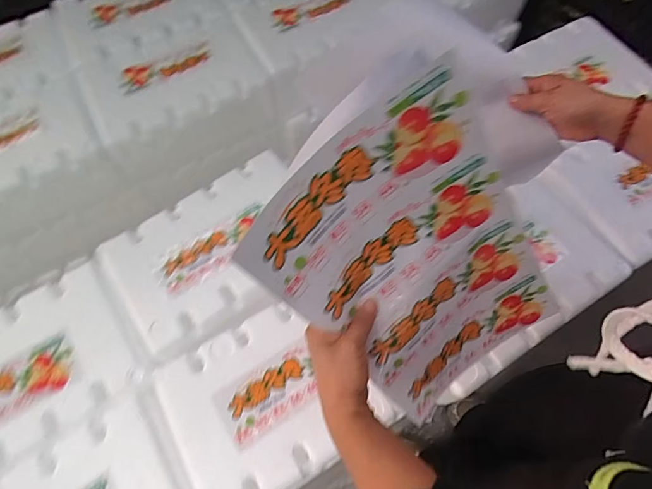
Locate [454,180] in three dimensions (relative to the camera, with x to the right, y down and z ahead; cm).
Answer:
(12.4, -6.2, 39.1)

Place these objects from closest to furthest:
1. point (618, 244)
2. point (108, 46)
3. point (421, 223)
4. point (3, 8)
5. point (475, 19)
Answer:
point (421, 223) < point (618, 244) < point (108, 46) < point (475, 19) < point (3, 8)

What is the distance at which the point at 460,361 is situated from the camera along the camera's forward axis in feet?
1.737

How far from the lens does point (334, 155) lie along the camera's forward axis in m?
0.338

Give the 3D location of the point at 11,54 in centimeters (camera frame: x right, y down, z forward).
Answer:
(-70.7, -42.8, 90.8)

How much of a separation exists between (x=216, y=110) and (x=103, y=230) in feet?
1.343

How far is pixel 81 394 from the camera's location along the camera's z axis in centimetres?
63.2

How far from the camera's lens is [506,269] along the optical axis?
1.559 feet

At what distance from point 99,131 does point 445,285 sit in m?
0.771

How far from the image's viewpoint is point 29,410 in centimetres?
61.8

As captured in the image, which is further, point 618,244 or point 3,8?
point 3,8

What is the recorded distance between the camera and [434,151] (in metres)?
0.366

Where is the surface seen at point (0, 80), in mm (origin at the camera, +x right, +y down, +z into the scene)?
(-714, -359, 887)

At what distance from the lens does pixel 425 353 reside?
1.577ft

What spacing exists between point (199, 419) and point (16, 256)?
2.256 ft

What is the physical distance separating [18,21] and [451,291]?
1142 mm

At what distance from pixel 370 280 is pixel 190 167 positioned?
722 millimetres

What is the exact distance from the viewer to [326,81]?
0.611 meters

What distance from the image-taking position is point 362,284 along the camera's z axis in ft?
1.383

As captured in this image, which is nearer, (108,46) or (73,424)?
(73,424)

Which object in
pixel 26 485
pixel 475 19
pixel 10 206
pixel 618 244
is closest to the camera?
pixel 26 485

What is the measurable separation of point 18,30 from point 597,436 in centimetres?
136.5

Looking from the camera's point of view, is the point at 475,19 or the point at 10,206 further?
the point at 475,19
